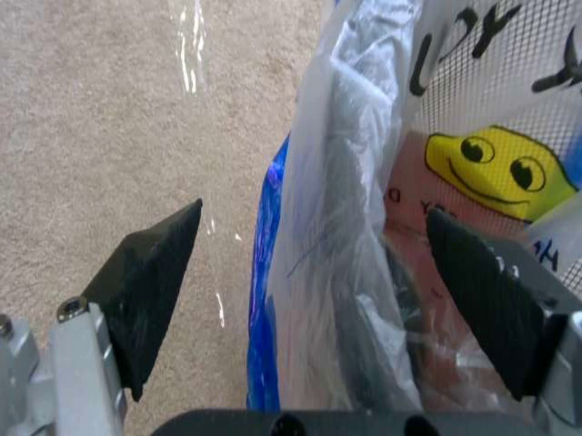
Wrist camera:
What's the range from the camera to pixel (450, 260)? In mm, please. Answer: 110 mm.
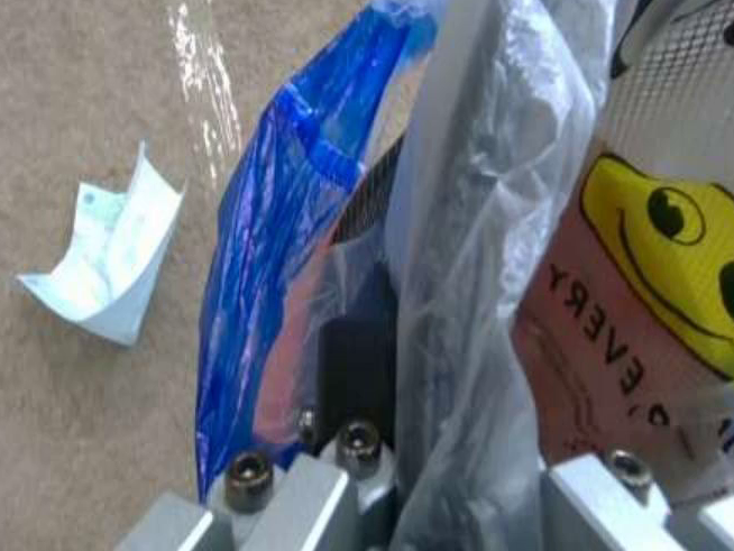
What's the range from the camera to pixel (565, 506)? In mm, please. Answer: 83 mm.
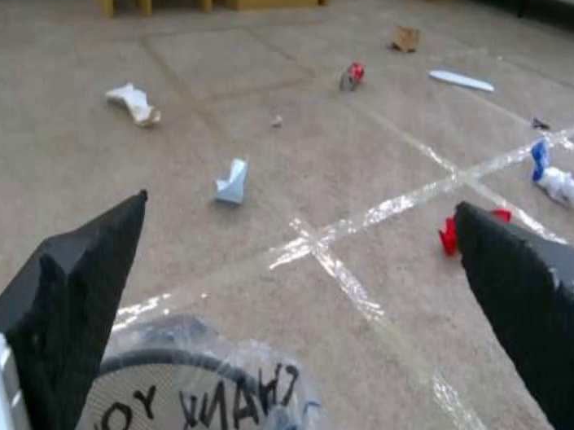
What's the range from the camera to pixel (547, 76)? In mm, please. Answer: 1943 mm.
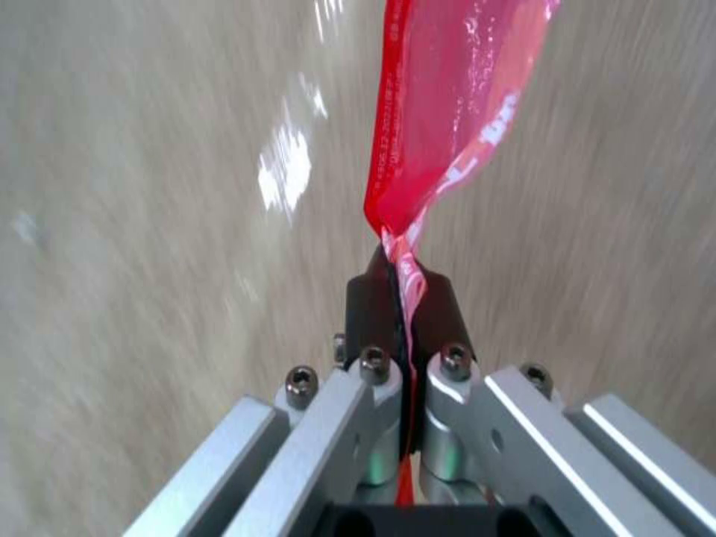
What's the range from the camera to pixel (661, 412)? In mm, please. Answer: 147 mm.
